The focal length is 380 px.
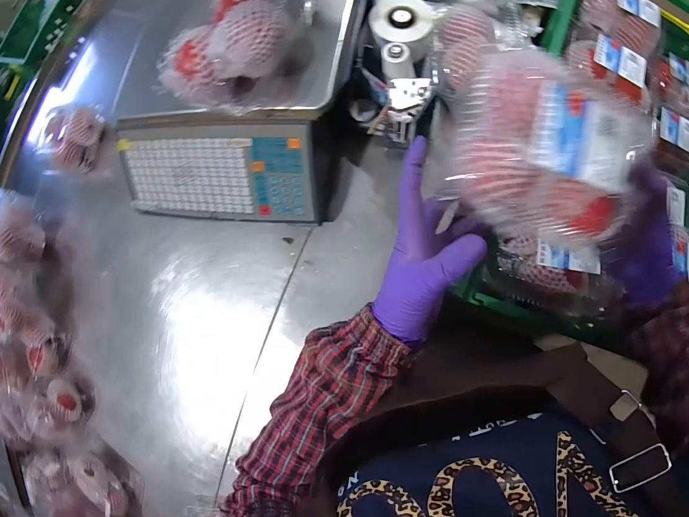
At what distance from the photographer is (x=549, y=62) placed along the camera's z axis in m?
0.214

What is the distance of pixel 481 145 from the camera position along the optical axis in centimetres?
25.0

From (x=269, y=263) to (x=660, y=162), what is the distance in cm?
68.1

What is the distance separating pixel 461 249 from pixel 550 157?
0.085 meters

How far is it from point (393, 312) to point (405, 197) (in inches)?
3.43

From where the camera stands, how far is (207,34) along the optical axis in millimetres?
332

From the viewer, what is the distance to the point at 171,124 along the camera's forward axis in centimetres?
45.2

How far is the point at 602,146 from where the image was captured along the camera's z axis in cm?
21.3

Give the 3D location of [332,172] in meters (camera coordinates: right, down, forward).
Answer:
(-0.019, -0.122, 0.543)

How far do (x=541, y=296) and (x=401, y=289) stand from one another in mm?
264

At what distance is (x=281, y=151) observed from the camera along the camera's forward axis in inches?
17.92

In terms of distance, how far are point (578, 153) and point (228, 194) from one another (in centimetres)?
43.5

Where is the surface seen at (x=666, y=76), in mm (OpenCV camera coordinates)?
(553, -331, 440)

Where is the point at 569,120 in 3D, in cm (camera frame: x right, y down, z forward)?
(14.6, -9.3, 21.0)

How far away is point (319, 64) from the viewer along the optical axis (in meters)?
0.402

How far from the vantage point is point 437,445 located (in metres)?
0.230

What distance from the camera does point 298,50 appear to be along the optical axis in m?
0.384

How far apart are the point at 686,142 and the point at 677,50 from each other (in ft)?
0.659
